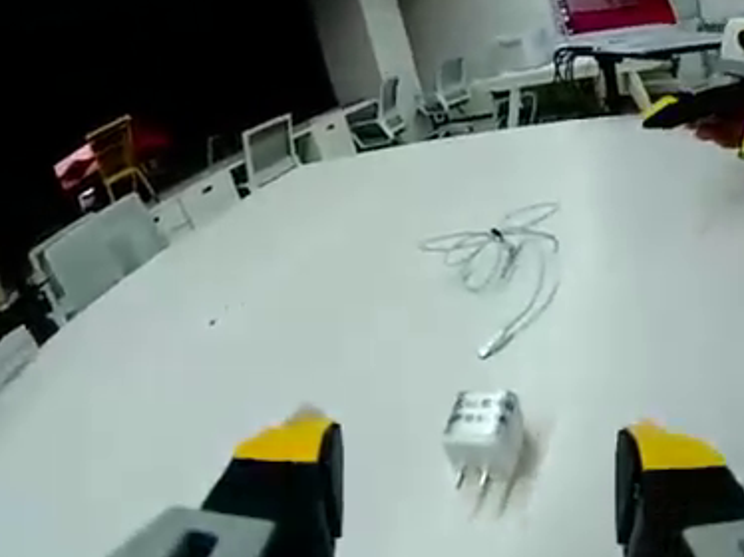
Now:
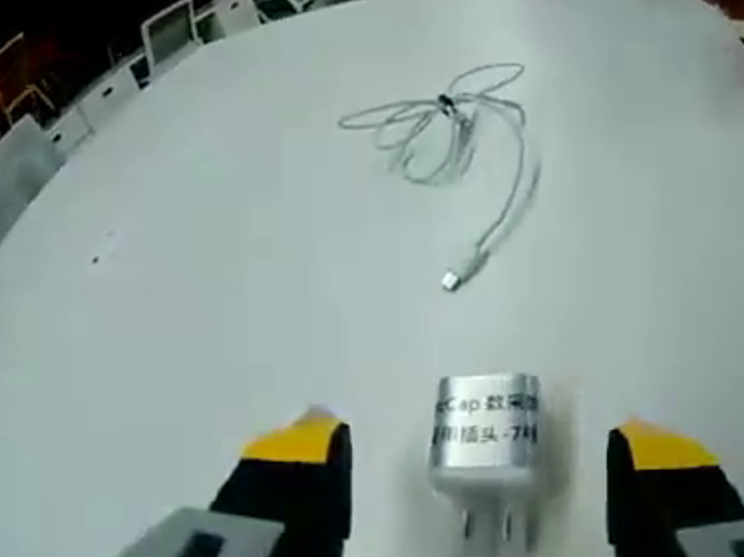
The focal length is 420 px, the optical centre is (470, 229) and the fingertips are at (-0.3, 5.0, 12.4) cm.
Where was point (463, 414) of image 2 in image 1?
[468, 409]
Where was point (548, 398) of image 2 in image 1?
[526, 419]
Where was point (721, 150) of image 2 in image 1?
[705, 261]
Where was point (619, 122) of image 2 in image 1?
[626, 245]
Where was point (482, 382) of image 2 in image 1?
[483, 394]
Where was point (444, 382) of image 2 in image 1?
[461, 394]
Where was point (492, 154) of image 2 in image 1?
[530, 270]
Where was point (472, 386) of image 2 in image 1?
[476, 395]
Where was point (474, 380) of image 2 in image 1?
[479, 393]
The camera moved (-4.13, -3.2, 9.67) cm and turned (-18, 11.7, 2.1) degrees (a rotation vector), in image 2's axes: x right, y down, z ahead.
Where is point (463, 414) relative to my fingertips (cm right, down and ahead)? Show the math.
Match in image 1: (468, 409)
Lens distortion: small
With the camera's turn undone = (468, 409) rotated by (18, -11.7, -2.1) degrees = (388, 270)
Parallax in y = 270 − 414 = -144 px
Pixels from centre = 270 − 229 = 41 px
Depth = (focal length × move down − pixels from centre × move ahead) / parallax = (420 × (-3.2) − 41 × 9.67) / (-144) = (-1344 − 396.47) / (-144) = -1740.47 / (-144) = 12.1 cm
Right of the camera ≈ -0.2 cm
Down from the camera ≈ 5.7 cm
From the fingertips = (right, down, depth) − fingertips = (-0.2, 5.7, 12.1) − (-0.3, 5.0, 12.4) = (0.1, 0.7, -0.3) cm
Would the fingertips close on that exact spot? yes
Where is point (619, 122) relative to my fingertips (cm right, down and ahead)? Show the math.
Match in image 1: (626, 245)
Lens distortion: small
With the camera's turn undone = (626, 245) rotated by (18, -11.7, -2.1) degrees = (536, 108)
Parallax in x = 536 − 619 = -83 px
Pixels from centre = 536 − 470 = 66 px
Depth = (focal length × move right − pixels from centre × move ahead) / parallax = (420 × (-4.13) − 66 × 9.67) / (-83) = (-1734.6 − 638.22) / (-83) = -2372.82 / (-83) = 28.6 cm
Right of the camera ≈ 10.9 cm
Down from the camera ≈ -7.8 cm
From the fingertips = (right, down, depth) − fingertips = (10.9, -7.8, 28.6) − (-0.3, 5.0, 12.4) = (11.2, -12.8, 16.2) cm
Would the fingertips close on that exact spot? no
